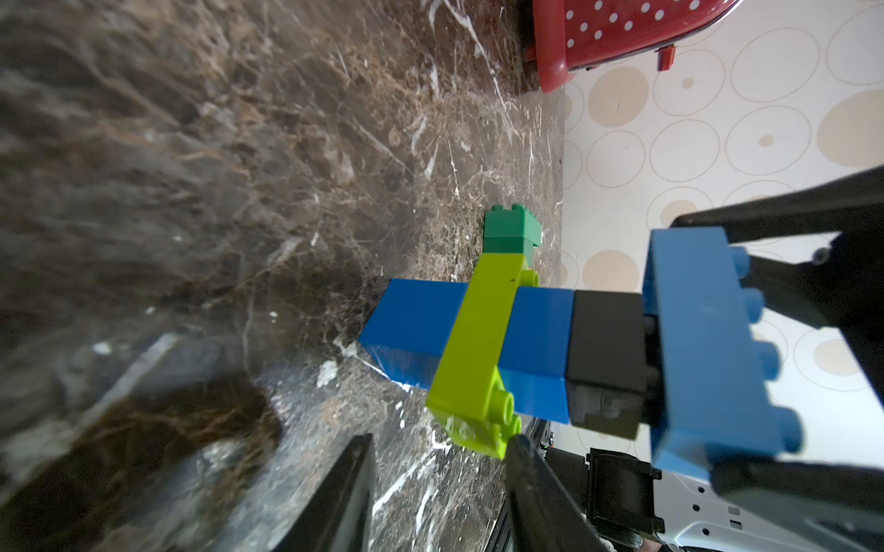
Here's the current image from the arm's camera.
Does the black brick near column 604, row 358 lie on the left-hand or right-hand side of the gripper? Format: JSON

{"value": "right"}

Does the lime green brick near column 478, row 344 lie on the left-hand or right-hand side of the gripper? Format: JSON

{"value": "right"}

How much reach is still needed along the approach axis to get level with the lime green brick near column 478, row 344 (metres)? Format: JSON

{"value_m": 0.018}

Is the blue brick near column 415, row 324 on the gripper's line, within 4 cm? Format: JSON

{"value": true}

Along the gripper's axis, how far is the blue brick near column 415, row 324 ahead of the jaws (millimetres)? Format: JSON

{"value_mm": 35}

